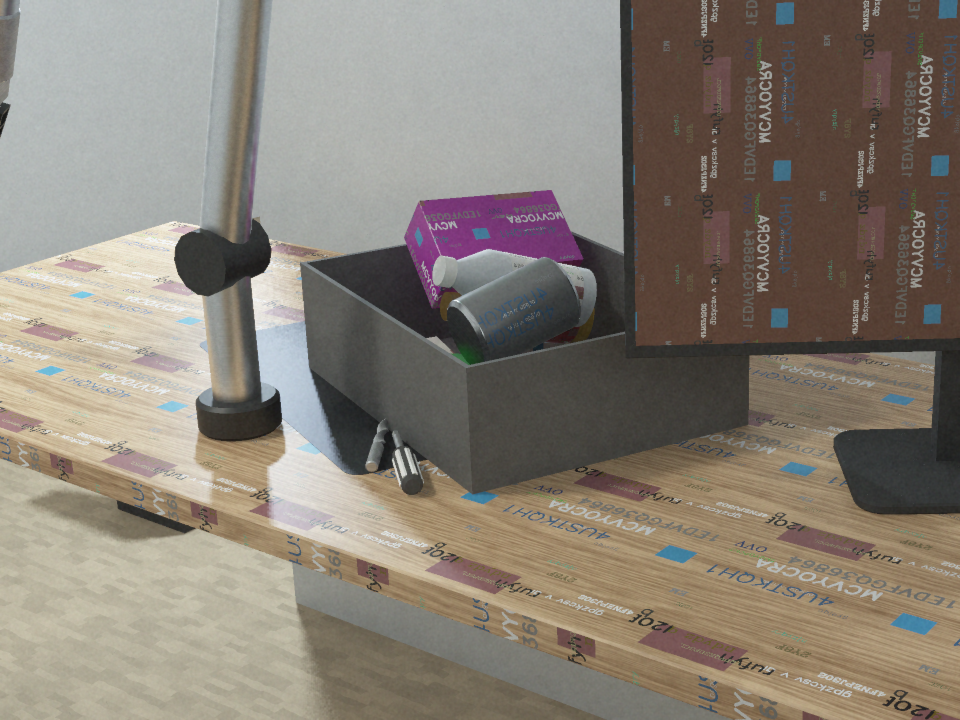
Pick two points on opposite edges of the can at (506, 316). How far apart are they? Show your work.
Physical span ≈ 12.4 cm
Opposite edges: (455, 342), (573, 284)
Span in pixels = √((573 − 455)² + (342 − 284)²) = 131 px
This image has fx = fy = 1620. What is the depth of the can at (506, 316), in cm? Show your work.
Distance = focal length × physical span / span in pixels = 1620 × 12.4 / 131 = 153.3 cm
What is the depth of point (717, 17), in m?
1.31
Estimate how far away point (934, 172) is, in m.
1.35
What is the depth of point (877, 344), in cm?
140.0
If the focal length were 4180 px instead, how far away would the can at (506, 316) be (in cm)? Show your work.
Distance = focal length × physical span / span in pixels = 4180 × 12.4 / 131 = 395.7 cm
